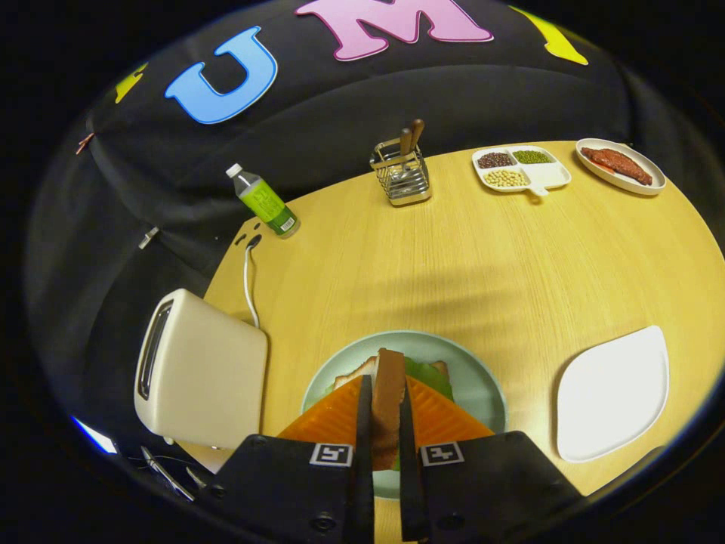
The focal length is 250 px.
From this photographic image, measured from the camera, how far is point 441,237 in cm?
32.7

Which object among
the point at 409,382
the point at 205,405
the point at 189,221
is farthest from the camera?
the point at 189,221

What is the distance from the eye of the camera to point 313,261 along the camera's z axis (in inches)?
16.72

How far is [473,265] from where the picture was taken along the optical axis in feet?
0.896

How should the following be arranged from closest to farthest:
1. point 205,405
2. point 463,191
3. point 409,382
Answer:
point 409,382, point 205,405, point 463,191

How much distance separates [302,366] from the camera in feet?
0.935

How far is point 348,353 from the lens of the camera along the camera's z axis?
0.780 ft

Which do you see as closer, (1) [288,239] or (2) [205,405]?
(2) [205,405]

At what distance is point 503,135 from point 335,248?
0.503 meters

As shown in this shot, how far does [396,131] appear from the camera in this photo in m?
0.485

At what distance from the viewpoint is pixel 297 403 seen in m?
0.250

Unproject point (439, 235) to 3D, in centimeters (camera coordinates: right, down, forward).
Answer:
(10.7, -6.0, 33.2)

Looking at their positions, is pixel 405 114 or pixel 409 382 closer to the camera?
pixel 409 382

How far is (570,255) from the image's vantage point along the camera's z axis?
214mm

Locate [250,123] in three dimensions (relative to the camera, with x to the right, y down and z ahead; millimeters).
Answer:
(-299, -436, 475)

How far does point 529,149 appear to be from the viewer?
0.342 metres

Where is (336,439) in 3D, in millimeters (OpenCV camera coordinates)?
(-12, 74, 75)

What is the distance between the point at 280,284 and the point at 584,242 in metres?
0.473

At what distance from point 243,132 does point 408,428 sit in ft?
2.401

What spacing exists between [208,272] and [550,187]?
1128mm

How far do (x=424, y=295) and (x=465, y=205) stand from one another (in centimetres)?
18.5

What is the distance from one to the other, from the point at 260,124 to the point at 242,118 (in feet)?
0.203

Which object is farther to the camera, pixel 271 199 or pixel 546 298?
pixel 271 199
